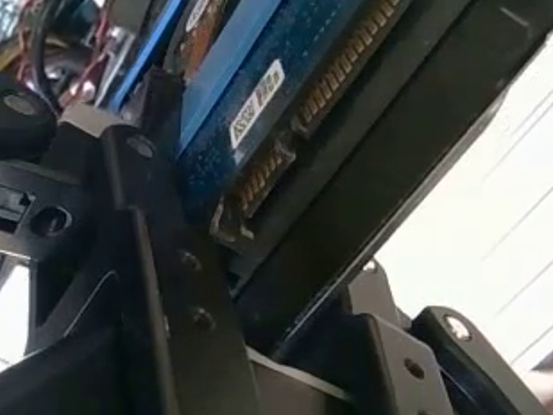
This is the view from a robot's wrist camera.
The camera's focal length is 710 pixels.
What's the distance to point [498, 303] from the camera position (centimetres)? 47.9
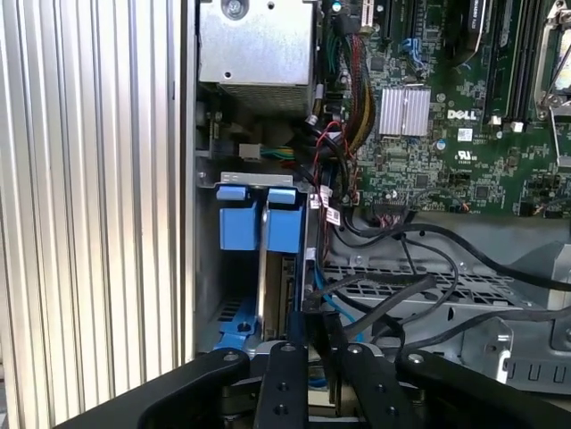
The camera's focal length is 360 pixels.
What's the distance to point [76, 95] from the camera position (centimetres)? 36.7
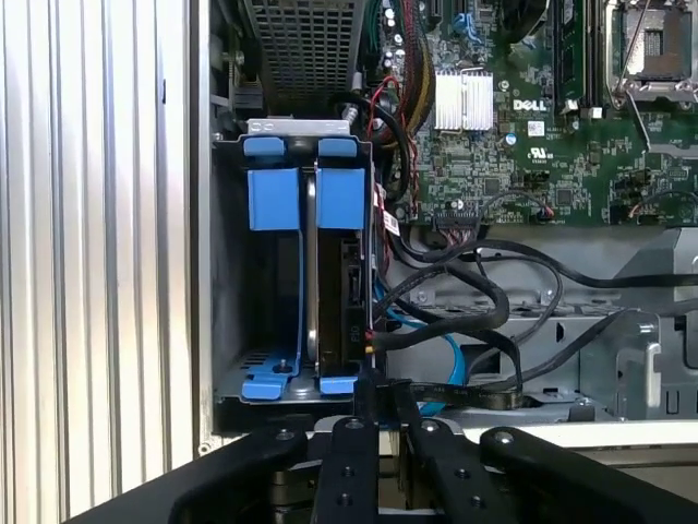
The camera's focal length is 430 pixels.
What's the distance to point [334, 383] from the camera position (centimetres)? 18.7
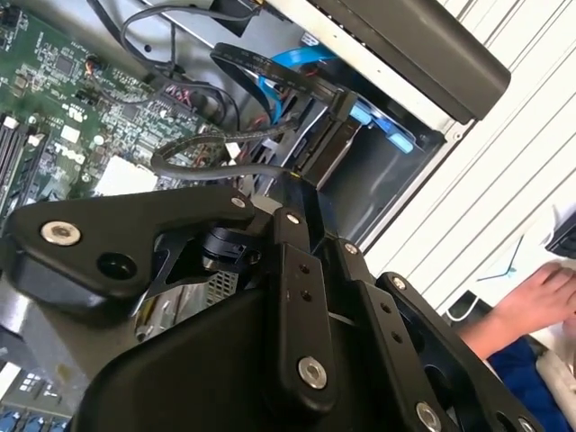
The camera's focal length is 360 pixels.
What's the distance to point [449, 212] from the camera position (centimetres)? 42.4
